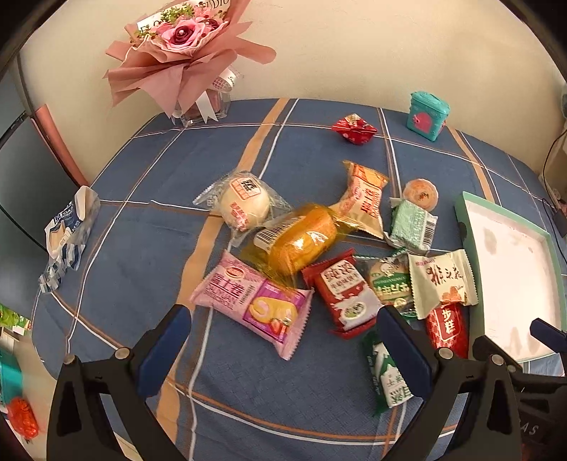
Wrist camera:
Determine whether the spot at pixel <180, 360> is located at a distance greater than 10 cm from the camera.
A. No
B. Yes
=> B
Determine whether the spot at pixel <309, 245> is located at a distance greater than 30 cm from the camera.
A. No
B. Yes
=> A
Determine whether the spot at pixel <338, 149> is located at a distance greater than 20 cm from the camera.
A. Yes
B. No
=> A
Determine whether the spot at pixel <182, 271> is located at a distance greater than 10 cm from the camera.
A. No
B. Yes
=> B
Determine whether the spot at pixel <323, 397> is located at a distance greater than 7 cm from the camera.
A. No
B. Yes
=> B
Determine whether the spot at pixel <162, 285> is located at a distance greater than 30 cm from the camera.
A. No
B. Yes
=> A
